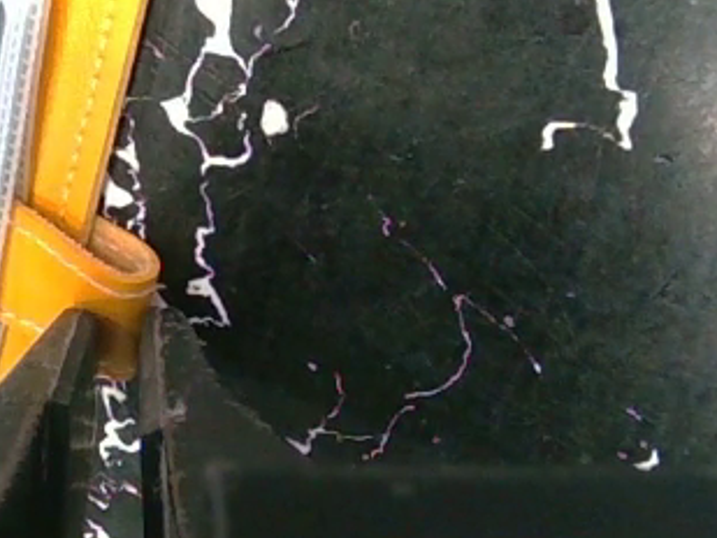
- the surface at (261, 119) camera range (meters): 0.134
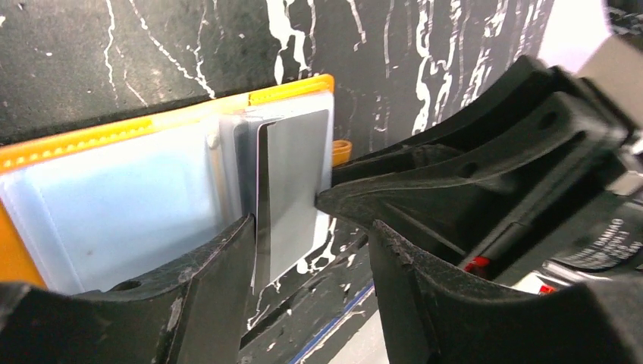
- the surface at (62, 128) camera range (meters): 0.101
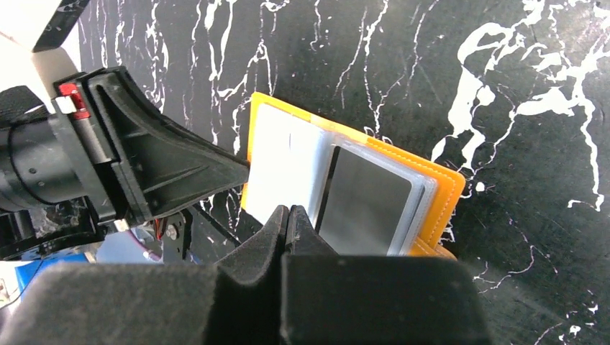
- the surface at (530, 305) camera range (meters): 0.147
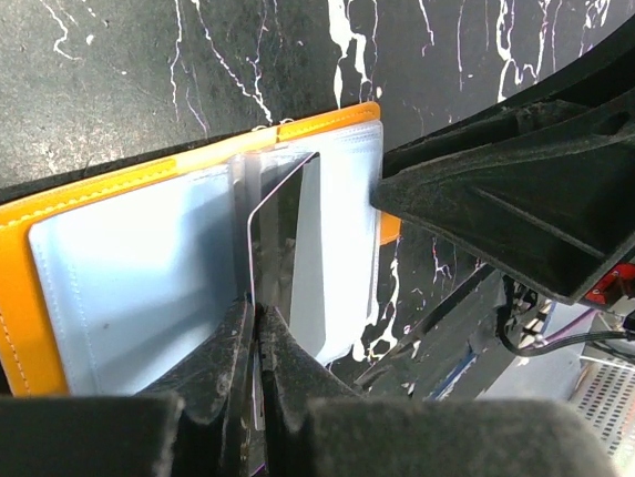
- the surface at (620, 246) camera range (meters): 0.162
